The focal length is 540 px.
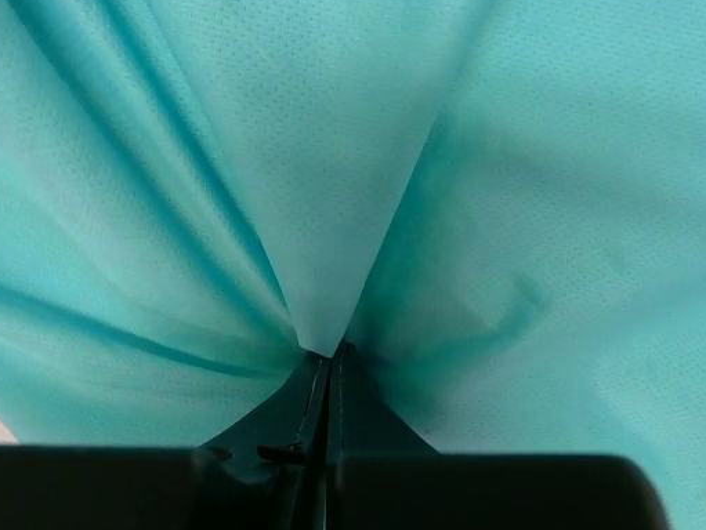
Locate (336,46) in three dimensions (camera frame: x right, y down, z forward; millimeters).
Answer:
(-3, -44, 111)

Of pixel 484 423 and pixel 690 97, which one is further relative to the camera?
pixel 484 423

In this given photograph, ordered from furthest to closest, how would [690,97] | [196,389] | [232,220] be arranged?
[196,389] → [232,220] → [690,97]

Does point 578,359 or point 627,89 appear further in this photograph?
point 578,359

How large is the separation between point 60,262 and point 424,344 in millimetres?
95

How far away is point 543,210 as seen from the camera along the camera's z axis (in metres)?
0.12

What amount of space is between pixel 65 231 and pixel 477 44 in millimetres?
104

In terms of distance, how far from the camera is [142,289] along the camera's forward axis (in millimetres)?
136

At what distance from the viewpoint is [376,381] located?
0.463ft

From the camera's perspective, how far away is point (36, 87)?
0.12 meters

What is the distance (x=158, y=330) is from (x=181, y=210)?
0.115ft

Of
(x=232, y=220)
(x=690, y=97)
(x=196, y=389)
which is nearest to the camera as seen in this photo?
(x=690, y=97)

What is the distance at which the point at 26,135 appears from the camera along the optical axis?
0.12 meters

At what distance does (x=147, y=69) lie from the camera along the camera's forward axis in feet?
0.39

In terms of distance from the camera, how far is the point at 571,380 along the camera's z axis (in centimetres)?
13.2

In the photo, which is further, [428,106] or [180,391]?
[180,391]

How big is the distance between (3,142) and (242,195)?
5.5 centimetres

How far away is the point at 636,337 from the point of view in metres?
0.13

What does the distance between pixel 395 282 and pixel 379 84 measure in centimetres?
4.6

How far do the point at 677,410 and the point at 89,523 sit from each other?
0.14 metres

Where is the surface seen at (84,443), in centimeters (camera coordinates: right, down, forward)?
(-7.9, 5.3, 15.6)

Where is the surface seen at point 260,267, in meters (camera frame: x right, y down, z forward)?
(-0.022, 0.001, 0.131)

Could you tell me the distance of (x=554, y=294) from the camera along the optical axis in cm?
12.1
